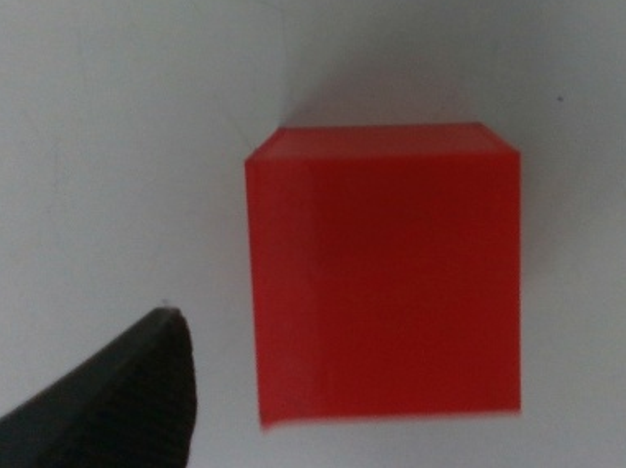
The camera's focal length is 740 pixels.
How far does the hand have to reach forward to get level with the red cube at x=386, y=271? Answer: 0.6in
